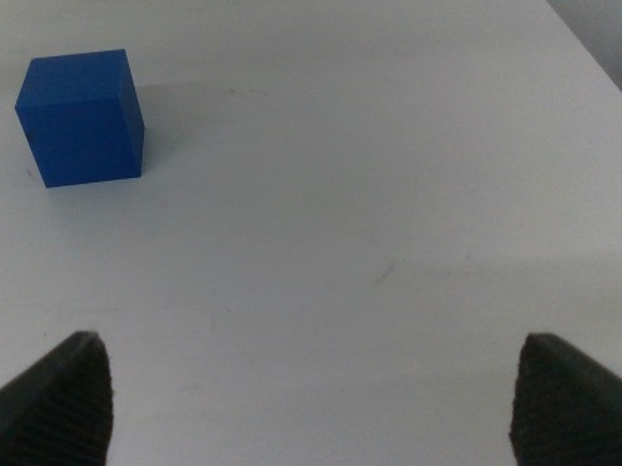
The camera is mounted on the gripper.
how much do we shift the wrist sideways to center the fingers on the blue cube
Use cm. 10.9 to the left
With 30 centimetres more along my pointing direction, would I still be short of the blue cube? (yes/no) no
